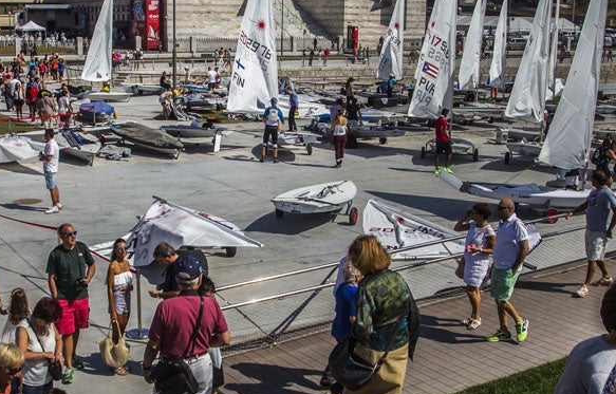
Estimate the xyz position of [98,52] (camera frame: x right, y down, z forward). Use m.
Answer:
(-7.35, -5.08, 29.16)

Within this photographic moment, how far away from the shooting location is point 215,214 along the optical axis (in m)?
17.8

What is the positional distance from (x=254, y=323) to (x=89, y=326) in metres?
2.17

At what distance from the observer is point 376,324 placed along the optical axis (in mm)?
5873

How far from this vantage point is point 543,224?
16.4 meters

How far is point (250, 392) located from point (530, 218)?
32.4 feet

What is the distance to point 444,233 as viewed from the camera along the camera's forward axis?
44.2 ft

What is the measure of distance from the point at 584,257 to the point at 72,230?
8.65m

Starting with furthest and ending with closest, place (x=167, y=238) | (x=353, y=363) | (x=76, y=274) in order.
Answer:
(x=167, y=238) > (x=76, y=274) > (x=353, y=363)

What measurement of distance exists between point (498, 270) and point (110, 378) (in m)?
4.78

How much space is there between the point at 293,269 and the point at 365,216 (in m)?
1.56

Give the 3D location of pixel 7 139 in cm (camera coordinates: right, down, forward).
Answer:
(-769, -146, 2125)

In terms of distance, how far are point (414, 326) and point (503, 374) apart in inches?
144

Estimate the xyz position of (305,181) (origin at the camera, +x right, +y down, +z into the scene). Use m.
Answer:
(-0.08, -0.41, 21.63)

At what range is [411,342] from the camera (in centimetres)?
616

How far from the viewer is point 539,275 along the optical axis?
43.2ft

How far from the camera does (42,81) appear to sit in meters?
40.5

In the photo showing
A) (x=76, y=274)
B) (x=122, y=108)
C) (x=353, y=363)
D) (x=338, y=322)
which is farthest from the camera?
(x=122, y=108)

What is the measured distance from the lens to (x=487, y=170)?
24136mm

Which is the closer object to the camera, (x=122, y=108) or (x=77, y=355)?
(x=77, y=355)

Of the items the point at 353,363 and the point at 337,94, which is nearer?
the point at 353,363

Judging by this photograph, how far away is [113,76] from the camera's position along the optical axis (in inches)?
1921

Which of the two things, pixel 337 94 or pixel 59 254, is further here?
pixel 337 94
